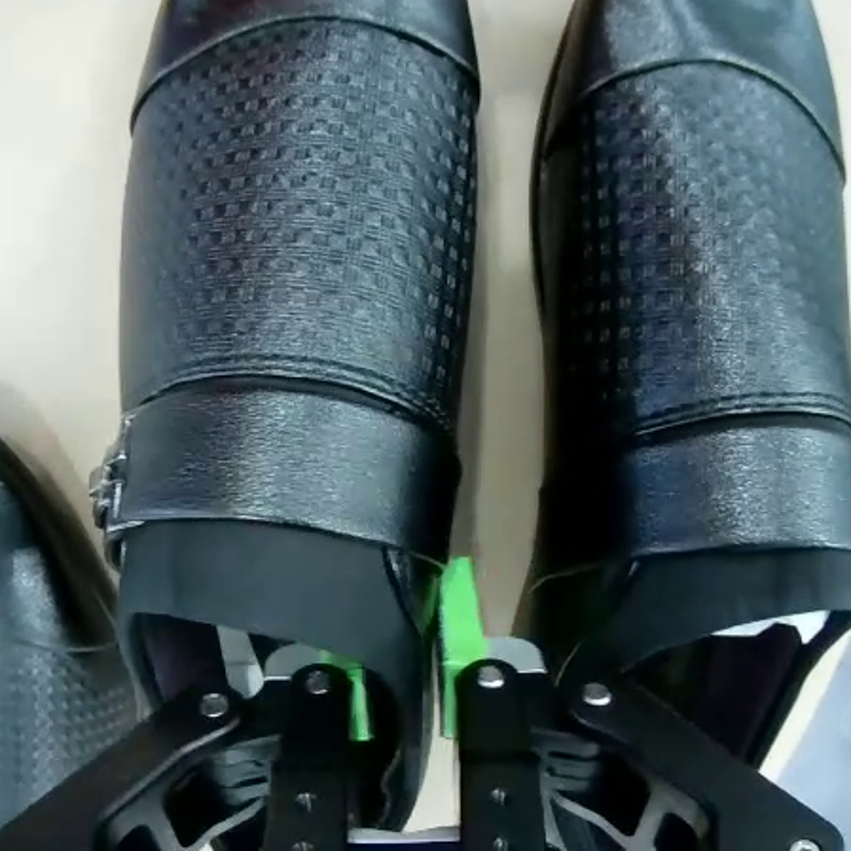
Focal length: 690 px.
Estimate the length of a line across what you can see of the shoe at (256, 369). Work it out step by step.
Actual size: about 6.7 cm
Opposite edges: (119, 356), (459, 389)
Size in the image = sqrt((459 - 119)^2 + (389 - 356)^2) = 342 px
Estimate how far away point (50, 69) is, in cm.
16.5
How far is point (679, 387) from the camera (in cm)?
12.2
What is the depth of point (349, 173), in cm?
12.4
